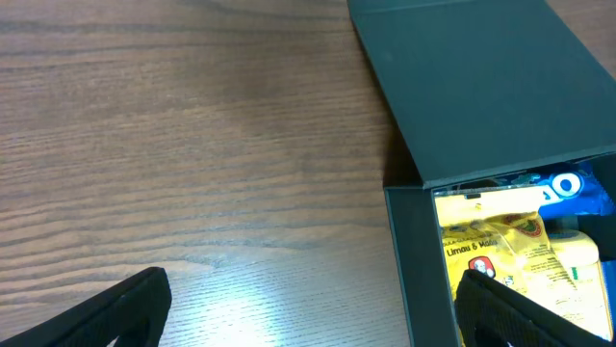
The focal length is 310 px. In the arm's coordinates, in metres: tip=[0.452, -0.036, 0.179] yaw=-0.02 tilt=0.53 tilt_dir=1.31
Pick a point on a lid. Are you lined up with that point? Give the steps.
Lid: pixel (499, 88)
Spot straight below the gripper: (280, 223)
Gap right in the image: about 0.172 m
Gap up in the image: about 0.114 m
Image right, in the arm's axes = (cos(yaw), sin(yaw)) = (cos(-0.02), sin(-0.02)) = (1.000, -0.020)
Image up, in the arm's axes = (-sin(yaw), cos(yaw)) = (0.020, 1.000)
Move = gap right * image right + gap up * image up = 0.172 * (1.000, -0.020) + 0.114 * (0.020, 1.000) = (0.174, 0.111) m
Goal = tip + move = (0.452, -0.036) + (0.174, 0.111) = (0.626, 0.075) m
Length of the move = sqrt(0.174^2 + 0.111^2) = 0.206 m
Lined up (within 0.02 m)? 0.206 >= 0.02, so no
